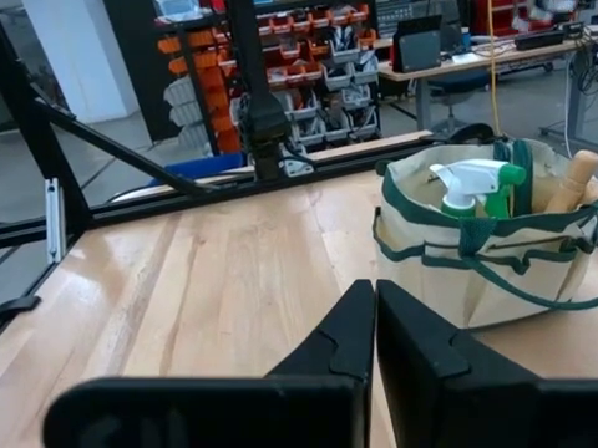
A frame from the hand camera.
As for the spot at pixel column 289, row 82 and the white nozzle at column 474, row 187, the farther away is the spot at pixel column 289, row 82.
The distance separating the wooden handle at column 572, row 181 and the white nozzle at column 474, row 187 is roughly 7.0 cm.
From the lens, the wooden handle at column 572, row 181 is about 28.2 cm away.
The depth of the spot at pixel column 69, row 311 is 54.2 cm.
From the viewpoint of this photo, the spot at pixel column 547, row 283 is 31.5 cm away.
